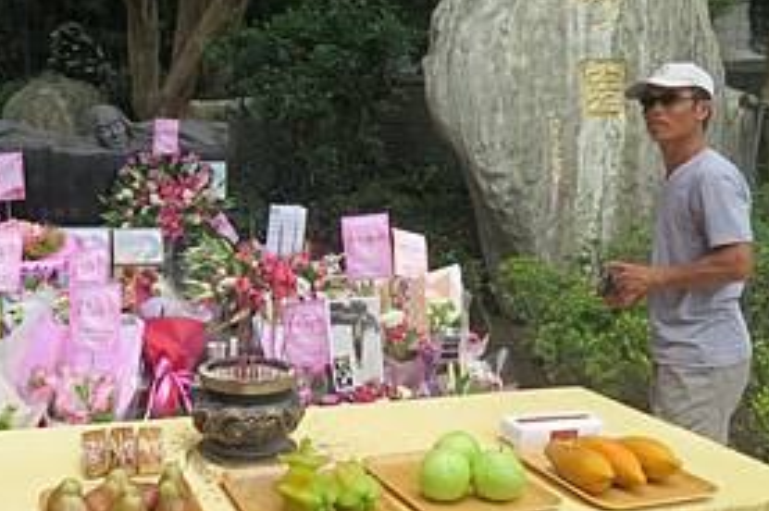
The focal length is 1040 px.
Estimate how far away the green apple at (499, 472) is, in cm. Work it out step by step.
Endpoints: (471, 475), (527, 475)
Real size ≈ 10.4 cm
Apparent size = 527 − 471 = 56 px
Distance from the camera = focal length × real size ÷ apparent size = 1040 × 10.4 ÷ 56 = 193.1 cm
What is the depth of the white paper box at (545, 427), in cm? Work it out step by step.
Endpoints: (500, 431), (603, 426)
Real size ≈ 22.6 cm
Apparent size = √((603 − 500)² + (431 − 426)²) = 103 px
Distance from the camera = focal length × real size ÷ apparent size = 1040 × 22.6 ÷ 103 = 228.2 cm
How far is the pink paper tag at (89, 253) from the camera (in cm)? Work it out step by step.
Endpoints: (89, 227), (89, 284)
Real size ≈ 19.2 cm
Apparent size = 284 − 227 = 57 px
Distance from the camera = focal length × real size ÷ apparent size = 1040 × 19.2 ÷ 57 = 350.3 cm
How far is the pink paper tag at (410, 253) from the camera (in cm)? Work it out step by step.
Endpoints: (410, 231), (410, 278)
Real size ≈ 15.0 cm
Apparent size = 278 − 231 = 47 px
Distance from the camera = focal length × real size ÷ apparent size = 1040 × 15.0 ÷ 47 = 331.9 cm
